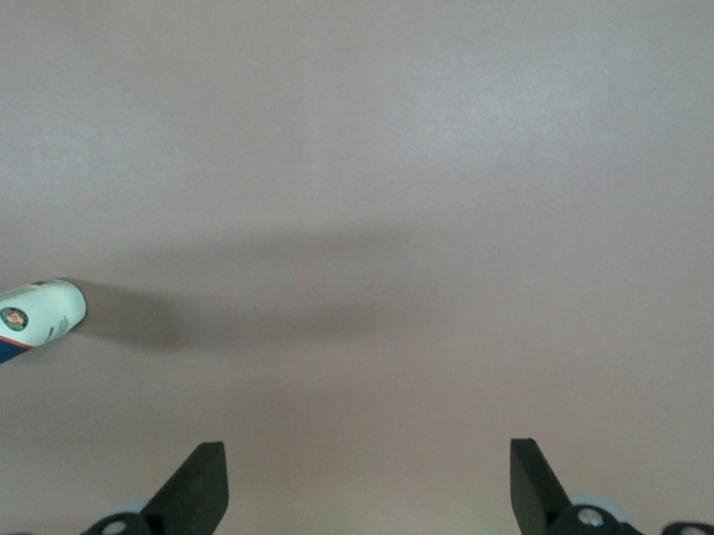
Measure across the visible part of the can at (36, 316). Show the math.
True size ≈ 6.9 cm
Edges: (22, 286), (47, 341)
Apparent size = sqrt((47 - 22)^2 + (341 - 286)^2) = 60 px
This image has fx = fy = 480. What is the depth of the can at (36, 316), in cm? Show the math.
Depth = focal length * true size / apparent size = 480 * 6.9 / 60 = 55.2 cm
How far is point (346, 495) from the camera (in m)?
0.678
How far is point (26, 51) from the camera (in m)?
0.564
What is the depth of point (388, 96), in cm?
56.1
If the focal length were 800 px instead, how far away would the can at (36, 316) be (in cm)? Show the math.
Depth = focal length * true size / apparent size = 800 * 6.9 / 60 = 92.0 cm
